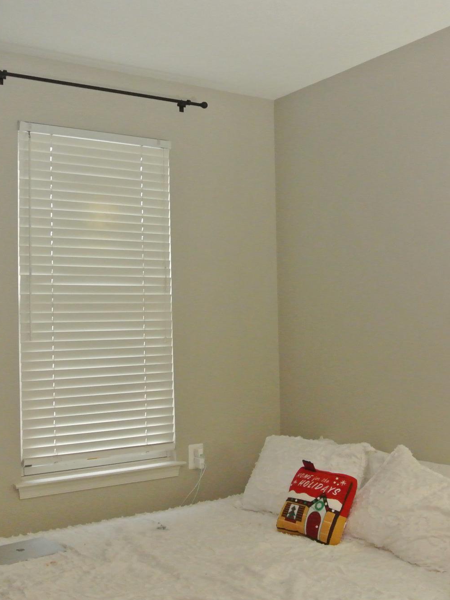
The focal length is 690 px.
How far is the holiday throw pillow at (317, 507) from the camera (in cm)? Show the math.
Edge pixels: (310, 461), (286, 533)
Real span ≈ 32.1 cm
Apparent span = √((310 - 286)² + (533 - 461)²) = 76 px
Distance = focal length × real span / apparent span = 690 × 32.1 / 76 = 291.4 cm
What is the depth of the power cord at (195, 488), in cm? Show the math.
Edge pixels: (196, 463), (189, 503)
Real span ≈ 20.4 cm
Apparent span = √((196 - 189)² + (503 - 463)²) = 41 px
Distance = focal length × real span / apparent span = 690 × 20.4 / 41 = 343.3 cm
